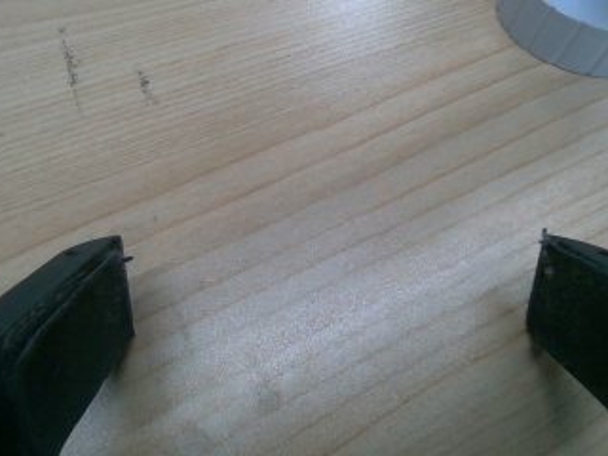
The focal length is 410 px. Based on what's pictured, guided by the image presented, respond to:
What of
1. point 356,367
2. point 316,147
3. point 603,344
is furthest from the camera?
point 316,147

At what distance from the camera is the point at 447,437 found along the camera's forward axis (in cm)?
8.7

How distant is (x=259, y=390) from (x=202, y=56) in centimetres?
10.6

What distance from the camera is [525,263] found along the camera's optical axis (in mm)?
105

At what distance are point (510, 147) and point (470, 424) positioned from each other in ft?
0.252

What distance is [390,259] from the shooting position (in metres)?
0.105

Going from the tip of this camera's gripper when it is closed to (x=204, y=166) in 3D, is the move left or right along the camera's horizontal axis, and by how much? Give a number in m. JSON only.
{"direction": "left", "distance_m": 0.032}

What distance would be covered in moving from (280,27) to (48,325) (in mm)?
122

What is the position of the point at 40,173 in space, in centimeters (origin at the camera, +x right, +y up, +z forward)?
(-7.5, 1.5, 11.3)

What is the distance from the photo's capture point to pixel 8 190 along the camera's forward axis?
0.363 ft

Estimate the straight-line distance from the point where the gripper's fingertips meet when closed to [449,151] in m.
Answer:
0.048

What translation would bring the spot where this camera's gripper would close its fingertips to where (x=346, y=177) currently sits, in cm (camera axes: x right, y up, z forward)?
(0.8, 2.2, 0.2)

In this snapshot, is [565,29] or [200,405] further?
[565,29]

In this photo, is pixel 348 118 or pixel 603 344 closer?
pixel 603 344

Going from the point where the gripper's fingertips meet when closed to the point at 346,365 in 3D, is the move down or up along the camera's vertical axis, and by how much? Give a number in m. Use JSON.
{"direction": "down", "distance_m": 0.023}

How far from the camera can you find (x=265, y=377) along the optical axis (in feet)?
0.300

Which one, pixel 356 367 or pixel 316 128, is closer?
pixel 356 367

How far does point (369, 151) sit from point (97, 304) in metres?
0.082

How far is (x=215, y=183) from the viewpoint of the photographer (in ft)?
0.373

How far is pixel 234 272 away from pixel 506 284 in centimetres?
6.7

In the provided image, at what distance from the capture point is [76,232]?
0.105m

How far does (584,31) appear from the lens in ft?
0.413

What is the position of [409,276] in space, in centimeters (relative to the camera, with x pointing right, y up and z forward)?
(2.6, -1.2, 10.3)

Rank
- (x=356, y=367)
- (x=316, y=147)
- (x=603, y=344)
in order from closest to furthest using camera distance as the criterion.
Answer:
(x=603, y=344) < (x=356, y=367) < (x=316, y=147)

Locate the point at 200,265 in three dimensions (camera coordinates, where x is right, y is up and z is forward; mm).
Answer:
(-26, -9, 103)

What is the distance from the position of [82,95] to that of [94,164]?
0.028m

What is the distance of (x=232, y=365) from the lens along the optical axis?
0.092 m
